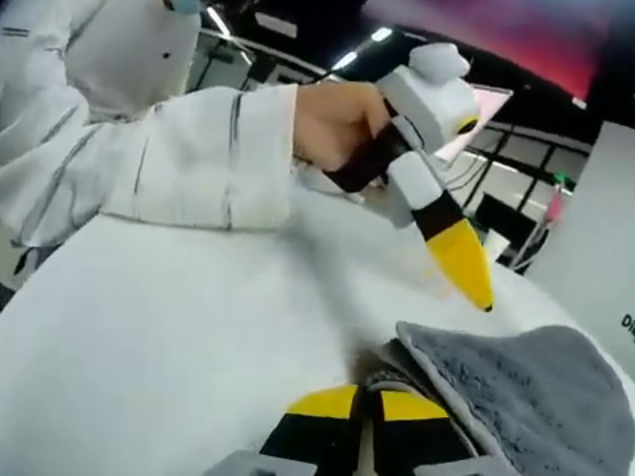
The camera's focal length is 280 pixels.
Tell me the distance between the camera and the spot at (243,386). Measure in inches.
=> 4.1 inches
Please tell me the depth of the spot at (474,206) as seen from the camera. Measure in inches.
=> 159.2 inches
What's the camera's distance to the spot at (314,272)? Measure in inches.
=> 8.7 inches
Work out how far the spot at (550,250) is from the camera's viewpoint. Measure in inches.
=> 80.4 inches
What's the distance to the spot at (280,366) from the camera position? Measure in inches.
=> 4.8 inches
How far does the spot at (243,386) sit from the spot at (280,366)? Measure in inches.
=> 0.9 inches
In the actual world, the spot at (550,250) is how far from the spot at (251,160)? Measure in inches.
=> 115.0 inches
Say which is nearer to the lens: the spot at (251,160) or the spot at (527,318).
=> the spot at (251,160)
